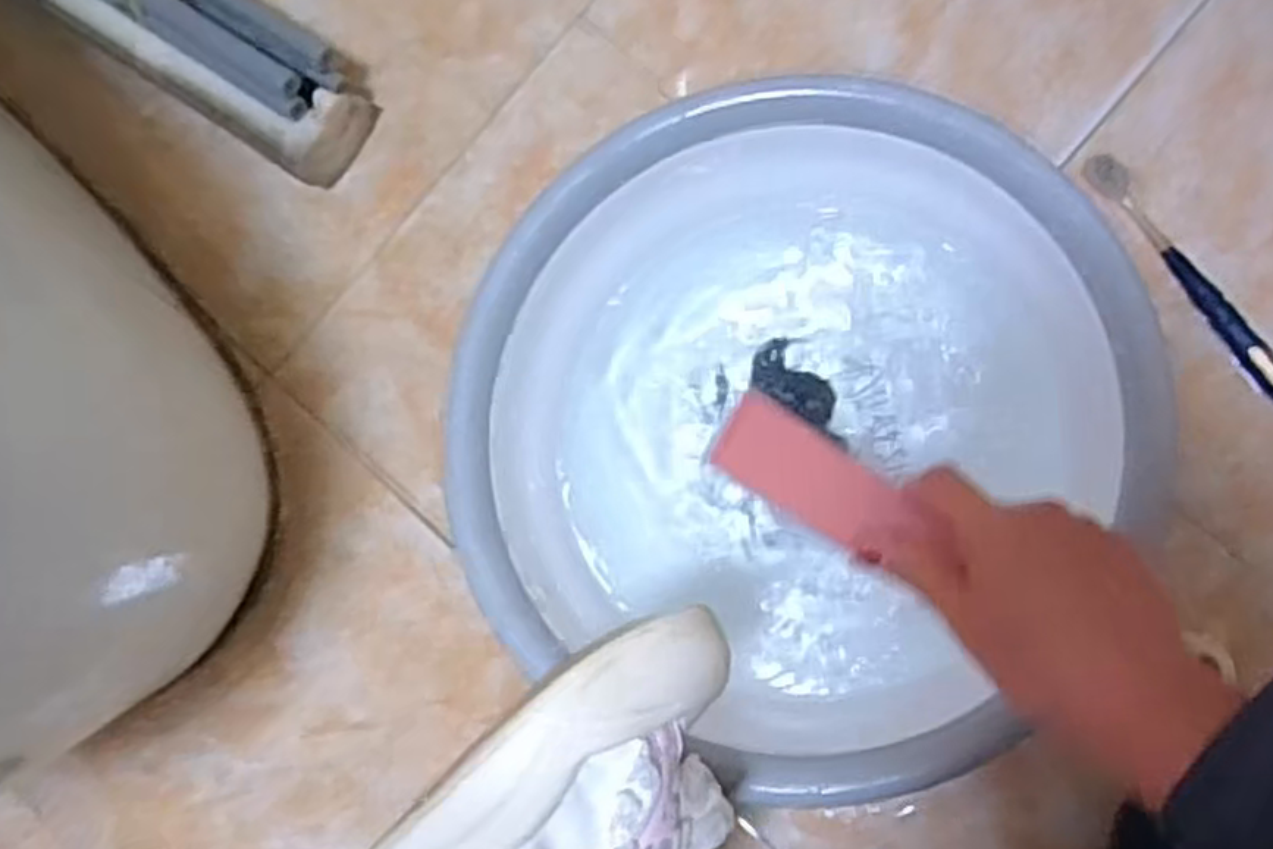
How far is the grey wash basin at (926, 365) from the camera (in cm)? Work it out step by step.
Opposite edges: (446, 443), (1176, 443)
Physical span ≈ 38.8 cm
Span in the image = 1176 - 446 = 730 px
Focal length ≈ 1050 px
Distance = focal length × physical span / span in the image = 1050 × 38.8 / 730 = 55.8 cm
